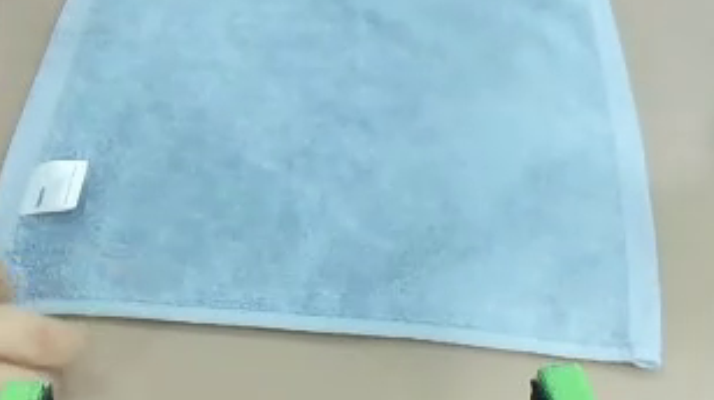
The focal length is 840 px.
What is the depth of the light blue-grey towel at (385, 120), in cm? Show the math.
Physical span ≈ 35.3 cm
Edge pixels: (31, 90), (638, 143)
Apparent span = sqrt((638 - 31)^2 + (143 - 90)^2) = 609 px
Distance from the camera = focal length * physical span / apparent span = 840 * 35.3 / 609 = 48.7 cm
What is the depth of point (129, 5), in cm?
51.3
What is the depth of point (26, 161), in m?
0.441
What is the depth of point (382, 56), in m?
0.495
